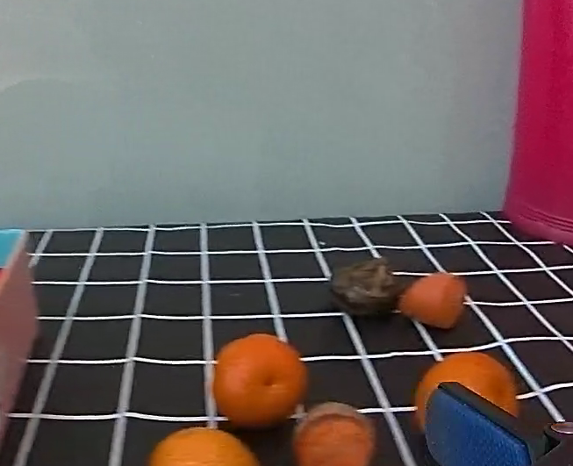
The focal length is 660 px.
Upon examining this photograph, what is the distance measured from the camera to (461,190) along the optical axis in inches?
22.68

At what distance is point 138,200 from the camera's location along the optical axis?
535 millimetres

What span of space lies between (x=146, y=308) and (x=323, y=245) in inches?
5.96

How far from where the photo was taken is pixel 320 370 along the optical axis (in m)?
0.32

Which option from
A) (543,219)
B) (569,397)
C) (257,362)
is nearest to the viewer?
(257,362)

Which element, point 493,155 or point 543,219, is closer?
point 543,219

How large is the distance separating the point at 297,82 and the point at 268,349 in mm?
308

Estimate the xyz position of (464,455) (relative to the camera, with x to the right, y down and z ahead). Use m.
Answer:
(0.035, 0.043, 0.120)

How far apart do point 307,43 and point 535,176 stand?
0.21m

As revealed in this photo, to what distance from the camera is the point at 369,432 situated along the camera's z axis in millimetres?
235

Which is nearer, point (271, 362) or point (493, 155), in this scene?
point (271, 362)

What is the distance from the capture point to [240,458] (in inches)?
8.10

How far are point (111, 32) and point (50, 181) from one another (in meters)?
0.13

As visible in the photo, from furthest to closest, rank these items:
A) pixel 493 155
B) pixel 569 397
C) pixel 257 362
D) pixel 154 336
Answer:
pixel 493 155 > pixel 154 336 > pixel 569 397 > pixel 257 362

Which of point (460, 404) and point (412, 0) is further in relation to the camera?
point (412, 0)

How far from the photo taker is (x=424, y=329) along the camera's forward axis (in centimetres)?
36.0

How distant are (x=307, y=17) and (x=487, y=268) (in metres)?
0.24

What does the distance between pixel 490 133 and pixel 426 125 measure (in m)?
0.06

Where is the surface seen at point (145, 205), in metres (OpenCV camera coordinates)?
(-0.117, -0.023, 0.537)

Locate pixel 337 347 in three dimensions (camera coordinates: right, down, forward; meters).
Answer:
(0.027, 0.060, 0.343)

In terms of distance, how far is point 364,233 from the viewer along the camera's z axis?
1.649 feet

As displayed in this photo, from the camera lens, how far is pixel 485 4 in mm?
528

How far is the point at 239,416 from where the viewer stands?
261 mm
